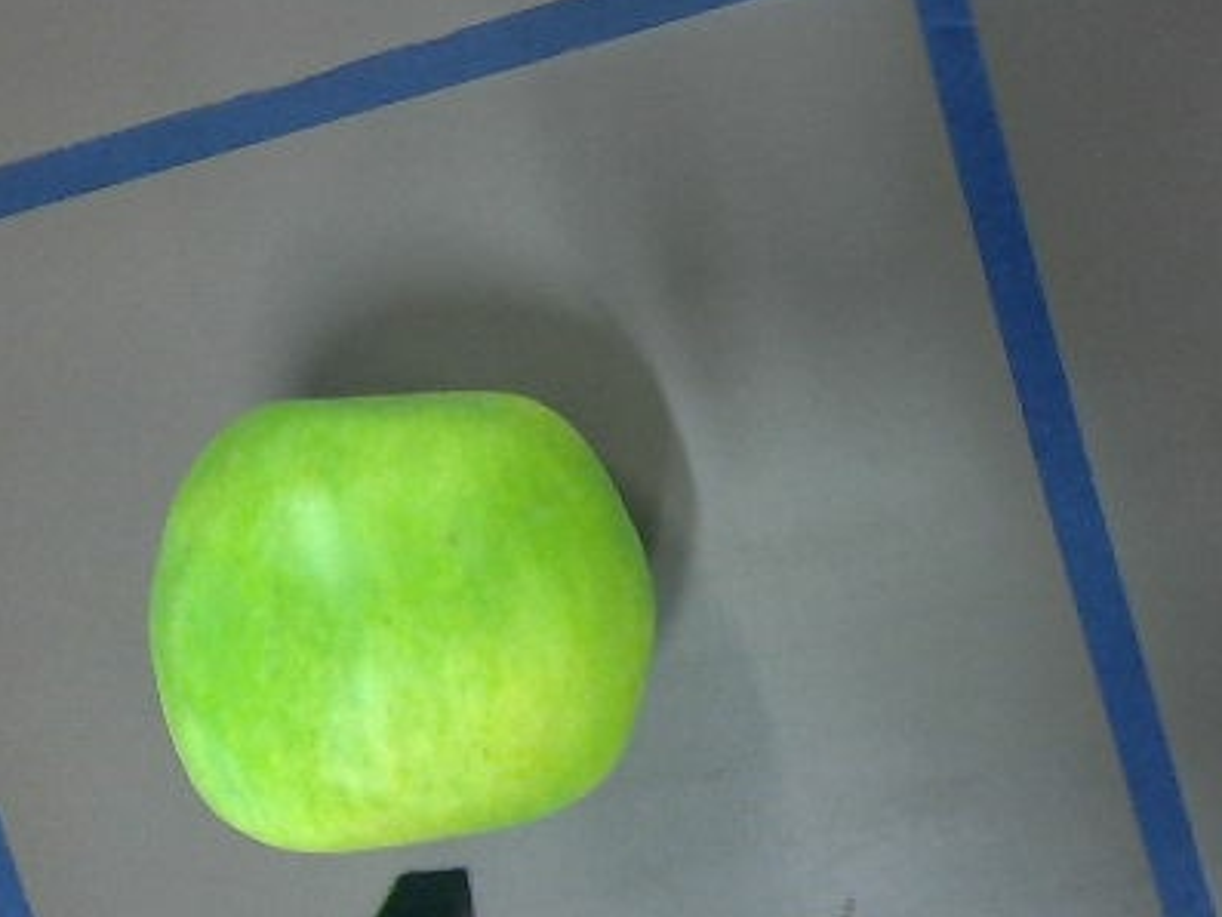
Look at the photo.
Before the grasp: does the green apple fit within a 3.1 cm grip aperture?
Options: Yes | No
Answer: No
